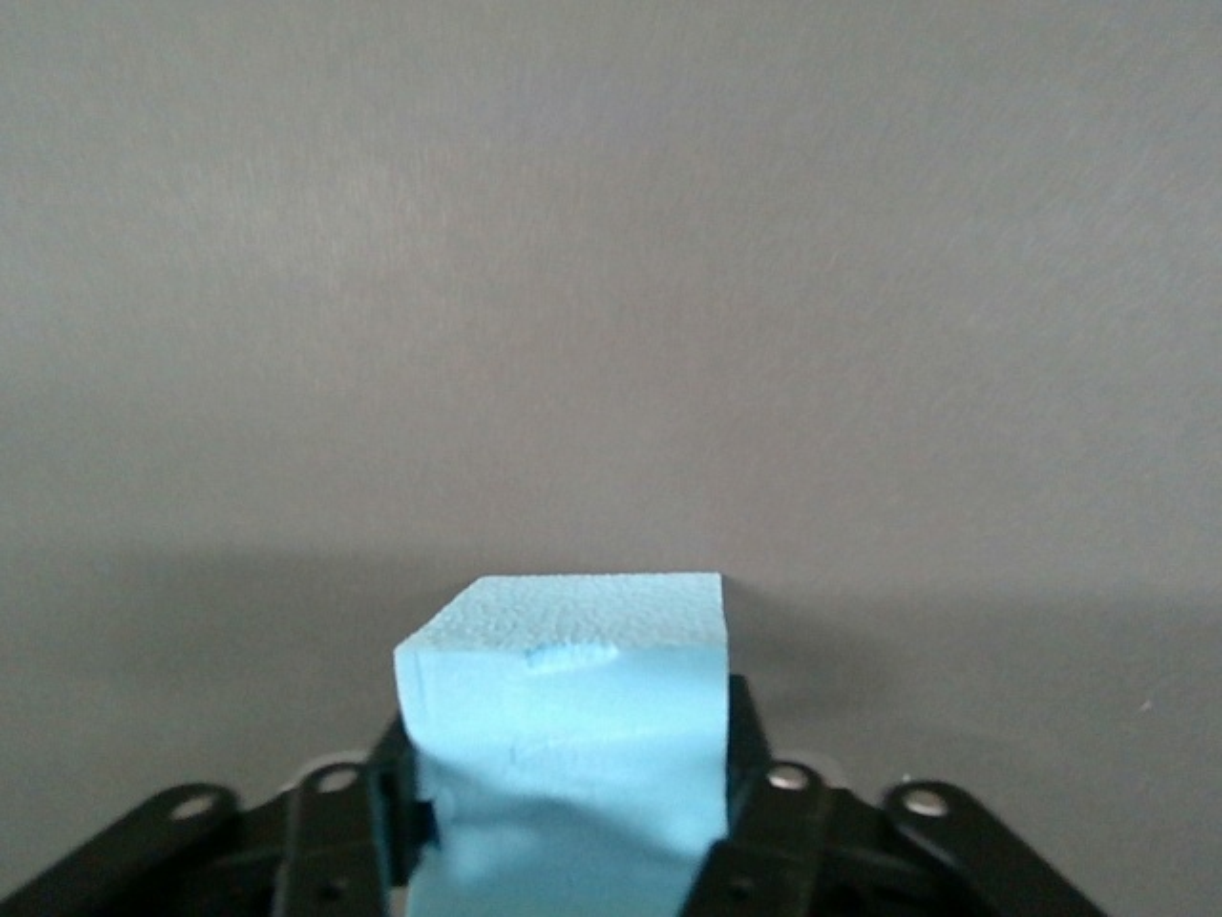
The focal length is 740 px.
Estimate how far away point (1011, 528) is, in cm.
17.0
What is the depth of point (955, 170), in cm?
16.6
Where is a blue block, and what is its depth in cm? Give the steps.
Position in the image: (562, 698)
Edges: (415, 745), (724, 745)
Span in the image = 724 - 415 = 309 px
Real span: about 5.4 cm
Depth = focal length * real span / span in the image = 740 * 5.4 / 309 = 12.9 cm
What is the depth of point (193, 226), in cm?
18.8
